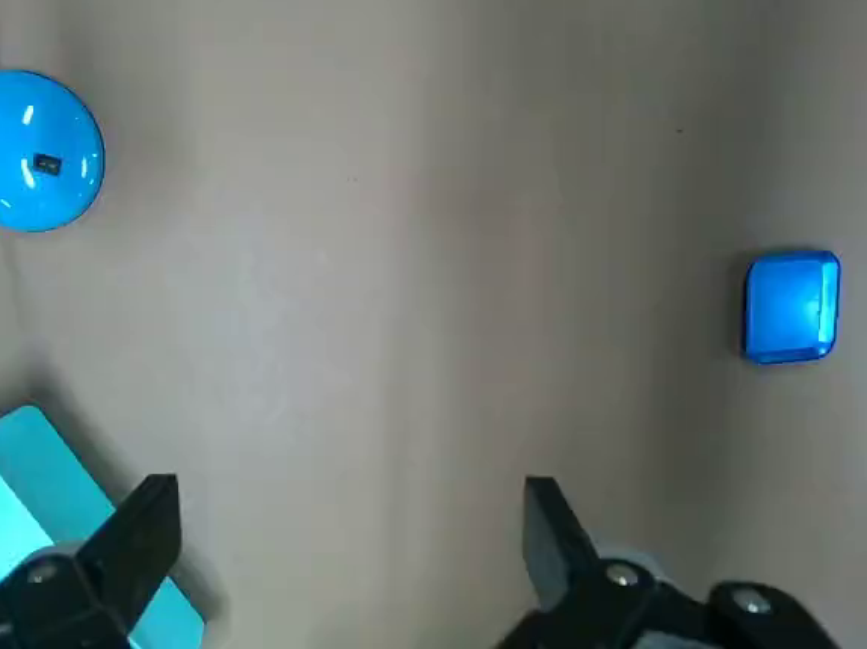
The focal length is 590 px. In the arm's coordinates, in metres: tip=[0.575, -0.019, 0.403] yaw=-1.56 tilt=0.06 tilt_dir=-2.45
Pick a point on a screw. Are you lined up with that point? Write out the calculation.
Screw: at (620, 574)
Where the gripper would land: (369, 275)
Gap right in the image ≈ 0.045 m
Gap up in the image ≈ 0.016 m (measured parallel to the ground, though from here the point appears below the landing spot)
Image right, in the arm's axes = (cos(yaw), sin(yaw)) = (cos(-1.56), sin(-1.56)) = (0.011, -1.000)
Image up, in the arm's axes = (-sin(yaw), cos(yaw)) = (1.000, 0.011)
Move = gap right * image right + gap up * image up = 0.045 * (0.011, -1.000) + 0.016 * (1.000, 0.011) = (0.016, -0.045) m
New position = tip + move = (0.575, -0.019) + (0.016, -0.045) = (0.591, -0.064) m
Distance to move = sqrt(0.016^2 + (-0.045)^2) = 0.048 m
Lined up (within 0.02 m)? 0.048 >= 0.02, so no
